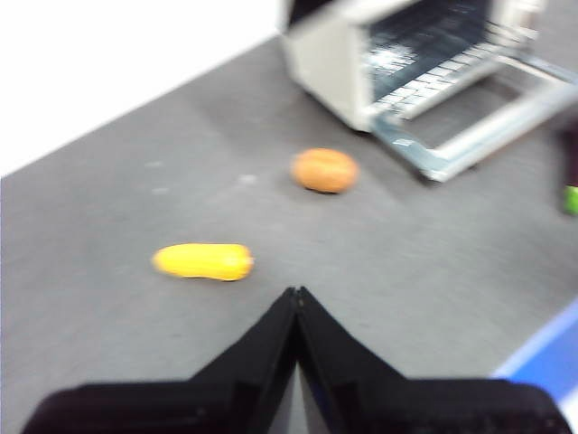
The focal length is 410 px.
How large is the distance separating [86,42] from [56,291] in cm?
43.2

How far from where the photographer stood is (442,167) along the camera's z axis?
536mm

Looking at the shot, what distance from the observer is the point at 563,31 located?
2.339 ft

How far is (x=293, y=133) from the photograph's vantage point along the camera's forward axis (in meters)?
0.707

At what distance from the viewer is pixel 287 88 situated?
0.788 m

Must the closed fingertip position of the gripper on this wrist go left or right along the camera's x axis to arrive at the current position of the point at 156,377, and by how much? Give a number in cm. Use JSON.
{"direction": "left", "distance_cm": 16.4}

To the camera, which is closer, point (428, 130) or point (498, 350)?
point (498, 350)

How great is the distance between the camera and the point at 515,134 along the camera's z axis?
1.805ft

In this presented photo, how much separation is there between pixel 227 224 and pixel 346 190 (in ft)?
0.605

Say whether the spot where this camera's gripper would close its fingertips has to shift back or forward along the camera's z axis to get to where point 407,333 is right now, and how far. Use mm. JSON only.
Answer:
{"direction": "forward", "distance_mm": 337}

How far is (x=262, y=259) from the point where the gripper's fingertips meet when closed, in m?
0.439

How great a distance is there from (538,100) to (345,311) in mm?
400

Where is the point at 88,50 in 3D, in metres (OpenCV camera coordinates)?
(-0.367, -0.296, 0.729)

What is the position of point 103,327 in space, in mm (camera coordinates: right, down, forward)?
(-251, 144, 538)

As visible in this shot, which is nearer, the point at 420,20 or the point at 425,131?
the point at 420,20

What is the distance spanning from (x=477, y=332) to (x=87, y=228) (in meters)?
0.580

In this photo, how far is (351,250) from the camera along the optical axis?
540 mm

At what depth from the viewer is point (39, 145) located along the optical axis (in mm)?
789

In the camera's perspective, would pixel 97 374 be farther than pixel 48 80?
No

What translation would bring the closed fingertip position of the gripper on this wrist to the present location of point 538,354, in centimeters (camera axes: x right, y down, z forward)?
(24.8, 11.1, 29.9)

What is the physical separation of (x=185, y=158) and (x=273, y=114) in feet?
0.579

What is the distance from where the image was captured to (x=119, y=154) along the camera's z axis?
76.1cm

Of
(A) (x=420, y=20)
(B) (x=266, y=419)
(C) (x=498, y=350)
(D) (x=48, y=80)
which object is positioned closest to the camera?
(B) (x=266, y=419)

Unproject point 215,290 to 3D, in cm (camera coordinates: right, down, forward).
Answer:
(-10.6, 9.6, 54.2)

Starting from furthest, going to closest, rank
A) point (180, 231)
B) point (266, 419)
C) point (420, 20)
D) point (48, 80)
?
1. point (48, 80)
2. point (180, 231)
3. point (420, 20)
4. point (266, 419)

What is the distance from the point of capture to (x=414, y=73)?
621mm

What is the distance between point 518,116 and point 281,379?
0.587m
